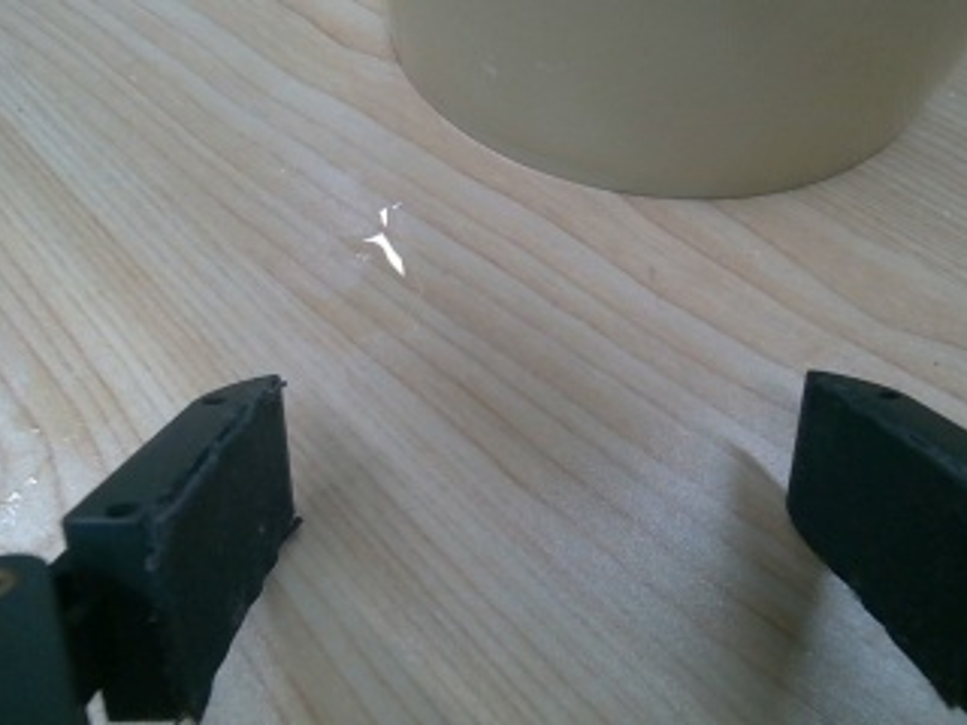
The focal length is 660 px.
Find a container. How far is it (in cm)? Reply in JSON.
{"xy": [693, 80], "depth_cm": 10.8}
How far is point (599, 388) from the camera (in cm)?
11.3
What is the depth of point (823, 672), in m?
0.092
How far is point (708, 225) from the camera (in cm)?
13.0
